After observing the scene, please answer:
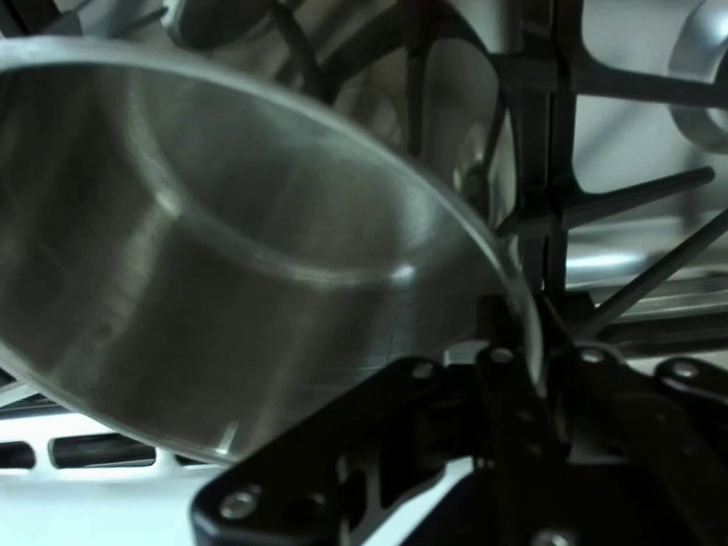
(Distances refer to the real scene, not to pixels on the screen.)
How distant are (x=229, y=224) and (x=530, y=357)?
14.0 cm

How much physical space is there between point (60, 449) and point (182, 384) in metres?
0.258

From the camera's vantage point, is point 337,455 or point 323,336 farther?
point 323,336

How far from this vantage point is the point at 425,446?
0.121 metres

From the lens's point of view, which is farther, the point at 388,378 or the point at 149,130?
the point at 149,130

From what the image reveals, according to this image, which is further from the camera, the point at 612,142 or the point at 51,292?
the point at 612,142

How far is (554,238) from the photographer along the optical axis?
12.00 inches

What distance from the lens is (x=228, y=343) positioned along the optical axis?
0.232m

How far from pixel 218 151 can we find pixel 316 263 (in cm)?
6.0

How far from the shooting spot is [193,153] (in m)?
0.214

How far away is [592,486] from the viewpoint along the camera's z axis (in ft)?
0.284

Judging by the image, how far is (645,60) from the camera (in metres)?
0.280

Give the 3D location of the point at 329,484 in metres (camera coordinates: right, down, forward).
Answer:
(-0.005, 0.034, 0.091)

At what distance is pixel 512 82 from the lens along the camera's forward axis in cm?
22.8

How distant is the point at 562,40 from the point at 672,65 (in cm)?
9.8

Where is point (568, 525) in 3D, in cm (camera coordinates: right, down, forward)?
(2.6, 3.2, 7.0)

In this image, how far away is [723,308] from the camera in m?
0.346
